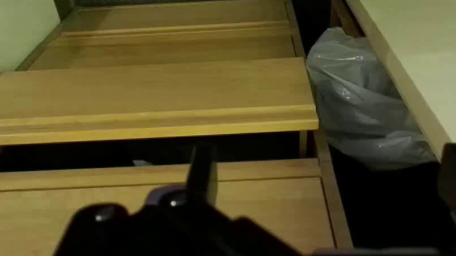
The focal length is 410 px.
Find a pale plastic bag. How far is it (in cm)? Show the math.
Pixel: (365, 118)
Edges: (318, 39), (393, 168)
Size in the image = √((393 − 318)² + (168 − 39)²) = 149 px
Real size ≈ 29.0 cm
Depth = focal length × real size ÷ size in the image = 410 × 29.0 ÷ 149 = 79.8 cm
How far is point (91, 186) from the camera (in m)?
0.611
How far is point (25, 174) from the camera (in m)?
0.639
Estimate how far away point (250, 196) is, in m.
0.581
